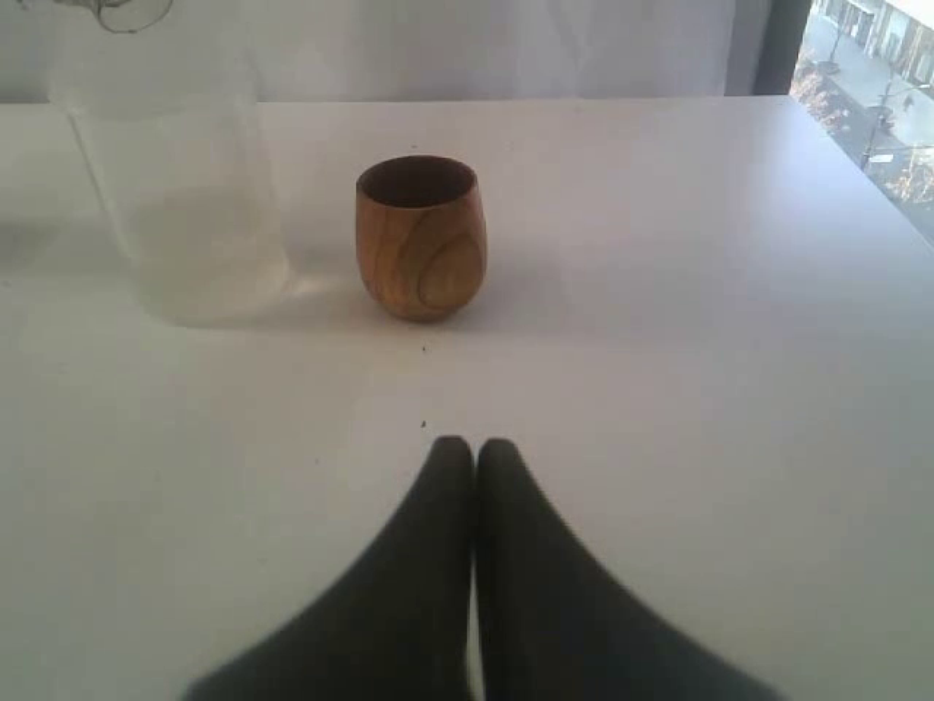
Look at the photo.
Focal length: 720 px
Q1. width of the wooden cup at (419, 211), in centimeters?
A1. Approx. 8 centimeters

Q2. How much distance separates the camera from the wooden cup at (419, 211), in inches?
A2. Approx. 16 inches

